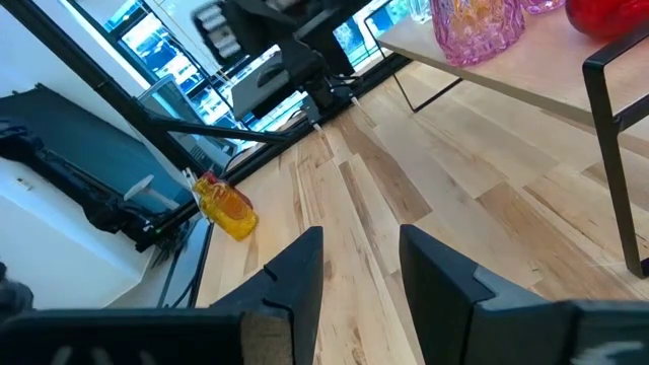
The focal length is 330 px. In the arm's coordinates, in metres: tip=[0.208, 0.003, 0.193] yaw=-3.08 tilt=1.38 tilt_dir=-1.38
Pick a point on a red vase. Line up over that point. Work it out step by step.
Red vase: at (602, 18)
Where the gripper would land: below the picture
Offset right in the picture ≈ 0.154 m
Offset up in the picture ≈ 0.139 m
Picture right, in the arm's axes = (cos(yaw), sin(yaw)) = (cos(-3.08), sin(-3.08)) = (-0.998, -0.062)
Picture up, in the arm's axes = (-sin(yaw), cos(yaw)) = (0.062, -0.998)
Move = offset right × picture right + offset up × picture up = 0.154 × (-0.998, -0.062) + 0.139 × (0.062, -0.998) = (-0.145, -0.148) m
New position = tip + move = (0.208, 0.003) + (-0.145, -0.148) = (0.063, -0.145) m
Distance to move = √((-0.145)² + (-0.148)²) = 0.207 m
Lined up before the move (within 0.02 m)? 0.207 ≥ 0.02, so no
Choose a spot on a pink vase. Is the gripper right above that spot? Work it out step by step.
Pink vase: at (479, 24)
Where the gripper would land: below the picture
Offset right in the picture ≈ 0.109 m
Offset up in the picture ≈ 0.212 m
Picture right, in the arm's axes = (cos(yaw), sin(yaw)) = (cos(-3.08), sin(-3.08)) = (-0.998, -0.062)
Picture up, in the arm's axes = (-sin(yaw), cos(yaw)) = (0.062, -0.998)
Move = offset right × picture right + offset up × picture up = 0.109 × (-0.998, -0.062) + 0.212 × (0.062, -0.998) = (-0.096, -0.218) m
New position = tip + move = (0.208, 0.003) + (-0.096, -0.218) = (0.112, -0.215) m
Distance to move = √((-0.096)² + (-0.218)²) = 0.238 m
Lined up (within 0.02 m)? 0.238 ≥ 0.02, so no
